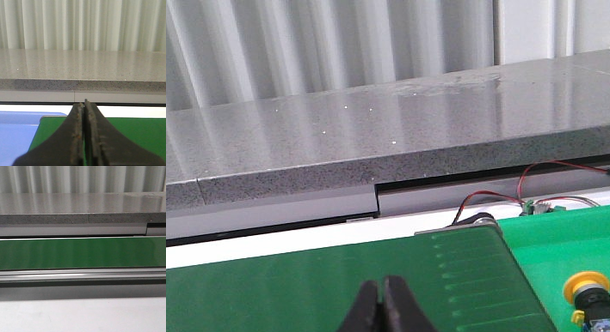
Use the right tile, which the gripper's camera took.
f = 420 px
What left-right and up-down translation of the end effector aligns it with the button at (605, 316), leaving depth alone? [centimetres]
Right by 16.8 centimetres and down by 13.0 centimetres
Is the green conveyor belt at (279, 309) sitting left or right of the fingertips?
Left
How far does the camera sit from the button at (605, 316)? [centimetres]
Approx. 32.6 centimetres
How far in the gripper's pointing direction does the green conveyor belt at (279, 309) lie beyond the fingertips? [centimetres]
Approx. 17.5 centimetres
